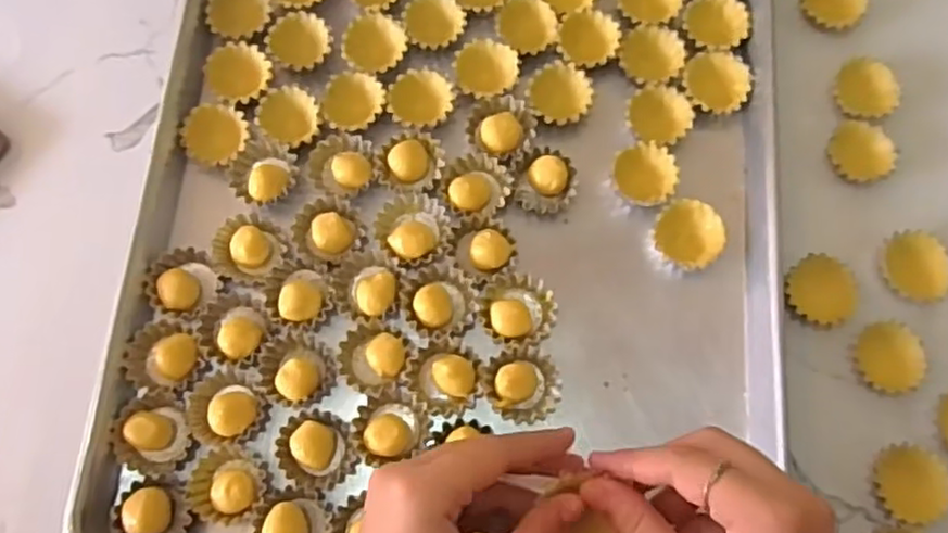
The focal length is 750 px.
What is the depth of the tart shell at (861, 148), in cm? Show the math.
Edge pixels: (826, 153), (898, 153)
Real span ≈ 4.8 cm
Span in pixels = 898 − 826 = 72 px
Depth = focal length × real span / span in pixels = 750 × 4.8 / 72 = 50.0 cm
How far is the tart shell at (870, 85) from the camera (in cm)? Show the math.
Edge pixels: (831, 89), (900, 89)
Real span ≈ 4.7 cm
Span in pixels = 900 − 831 = 69 px
Depth = focal length × real span / span in pixels = 750 × 4.7 / 69 = 51.1 cm
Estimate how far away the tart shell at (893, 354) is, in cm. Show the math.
Edge pixels: (851, 359), (927, 359)
Real span ≈ 4.6 cm
Span in pixels = 927 − 851 = 76 px
Depth = focal length × real span / span in pixels = 750 × 4.6 / 76 = 45.4 cm
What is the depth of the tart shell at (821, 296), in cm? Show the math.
Edge pixels: (822, 253), (822, 328)
Real span ≈ 4.7 cm
Span in pixels = 328 − 253 = 75 px
Depth = focal length × real span / span in pixels = 750 × 4.7 / 75 = 47.0 cm
